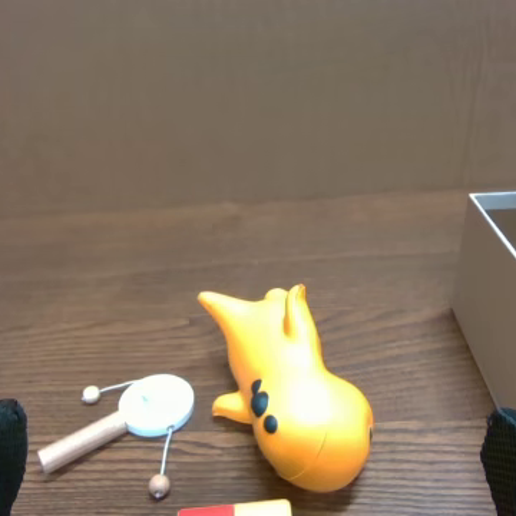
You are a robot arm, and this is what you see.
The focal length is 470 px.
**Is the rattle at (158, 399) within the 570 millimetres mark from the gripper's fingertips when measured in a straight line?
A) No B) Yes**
B

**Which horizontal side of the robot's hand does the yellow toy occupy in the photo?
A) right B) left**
A

